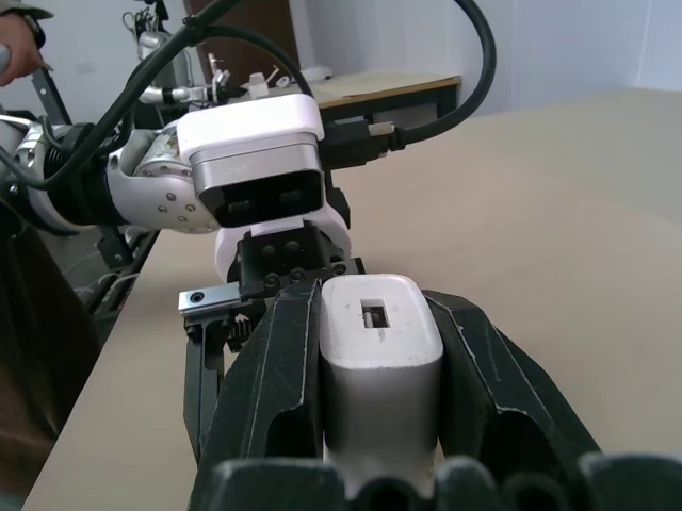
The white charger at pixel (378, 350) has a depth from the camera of 7.3 cm.
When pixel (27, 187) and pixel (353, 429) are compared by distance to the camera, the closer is pixel (353, 429).
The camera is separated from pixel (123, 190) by 24.8 cm.
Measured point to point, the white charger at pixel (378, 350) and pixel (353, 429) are 1.5 cm apart.
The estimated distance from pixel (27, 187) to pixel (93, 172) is 4.0 cm.
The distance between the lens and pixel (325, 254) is 17.6 cm.
